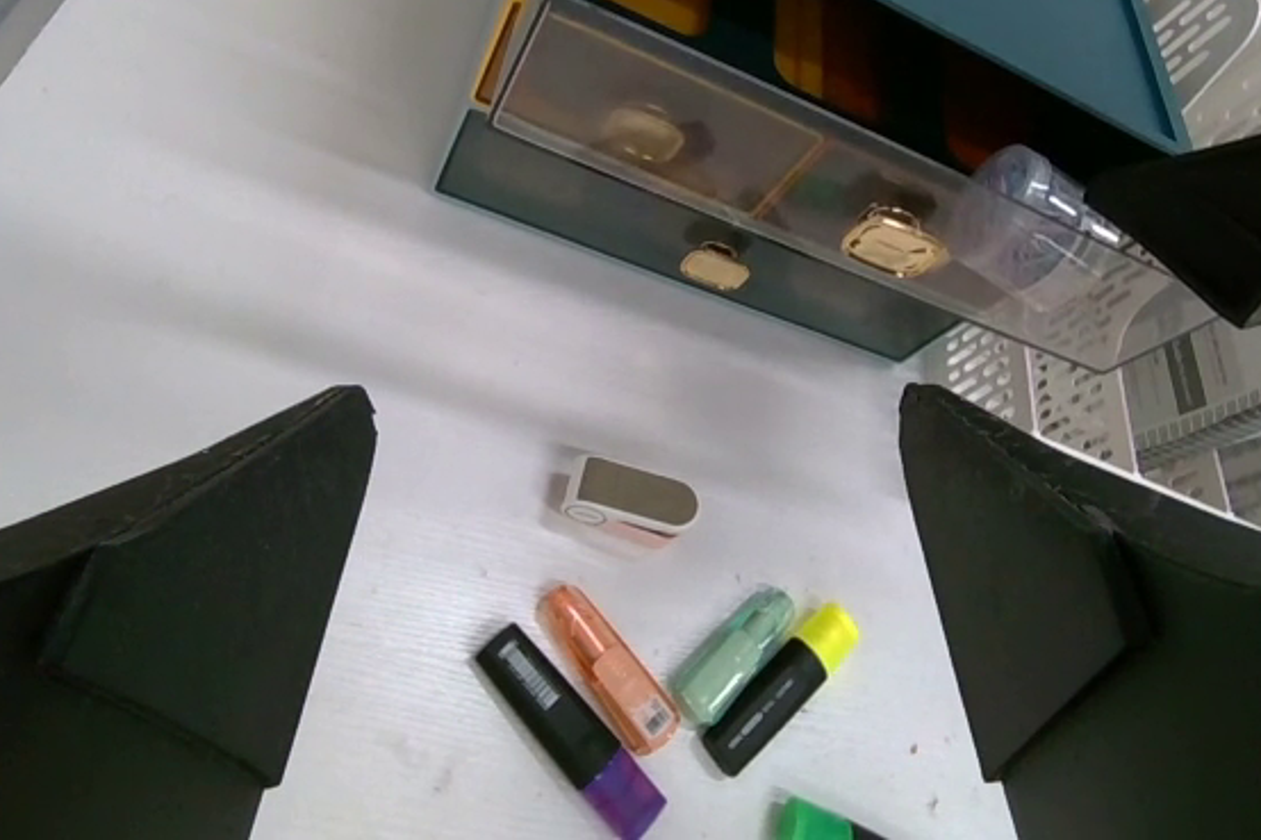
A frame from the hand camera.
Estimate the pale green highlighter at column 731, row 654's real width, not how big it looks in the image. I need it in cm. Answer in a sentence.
In reality, the pale green highlighter at column 731, row 654 is 2.6 cm wide.
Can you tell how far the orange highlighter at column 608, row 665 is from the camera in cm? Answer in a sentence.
The distance from the camera to the orange highlighter at column 608, row 665 is 40.8 cm.
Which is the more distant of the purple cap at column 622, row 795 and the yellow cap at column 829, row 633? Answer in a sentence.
When the purple cap at column 622, row 795 and the yellow cap at column 829, row 633 are compared by camera distance, the farther is the yellow cap.
